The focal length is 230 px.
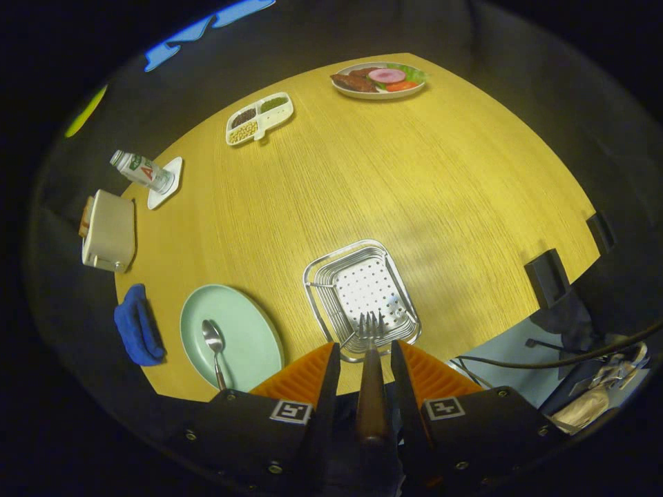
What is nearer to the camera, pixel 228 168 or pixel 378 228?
pixel 378 228

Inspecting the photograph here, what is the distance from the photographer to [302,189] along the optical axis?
0.329 m

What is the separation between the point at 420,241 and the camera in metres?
0.263

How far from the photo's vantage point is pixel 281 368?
25.1 centimetres

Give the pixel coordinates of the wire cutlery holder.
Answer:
(325,273)

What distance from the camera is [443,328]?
0.230 metres

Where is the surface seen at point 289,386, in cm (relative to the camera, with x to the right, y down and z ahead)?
(-2.3, 7.3, 8.6)

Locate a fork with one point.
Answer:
(370, 345)

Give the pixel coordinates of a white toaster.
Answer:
(108, 231)

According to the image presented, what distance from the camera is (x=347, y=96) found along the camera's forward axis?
0.380 metres

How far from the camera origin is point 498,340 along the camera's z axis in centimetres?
79.9

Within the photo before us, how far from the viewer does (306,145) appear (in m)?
0.355

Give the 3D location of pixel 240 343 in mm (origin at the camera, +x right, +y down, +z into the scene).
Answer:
(-142, 159, 294)

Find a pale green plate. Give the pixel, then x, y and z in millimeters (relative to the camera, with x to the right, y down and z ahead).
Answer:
(246, 324), at (-127, 123, 295)

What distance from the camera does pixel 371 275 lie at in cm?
26.6

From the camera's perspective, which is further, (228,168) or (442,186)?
(228,168)

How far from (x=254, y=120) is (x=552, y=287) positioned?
24.94 inches

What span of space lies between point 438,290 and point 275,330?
212 mm

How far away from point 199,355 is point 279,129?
503mm

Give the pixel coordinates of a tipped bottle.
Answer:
(142, 170)

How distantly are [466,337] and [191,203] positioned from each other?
0.540 m

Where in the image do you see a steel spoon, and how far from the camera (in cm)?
[215, 348], 29.5 cm

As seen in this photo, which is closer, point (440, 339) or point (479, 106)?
point (440, 339)
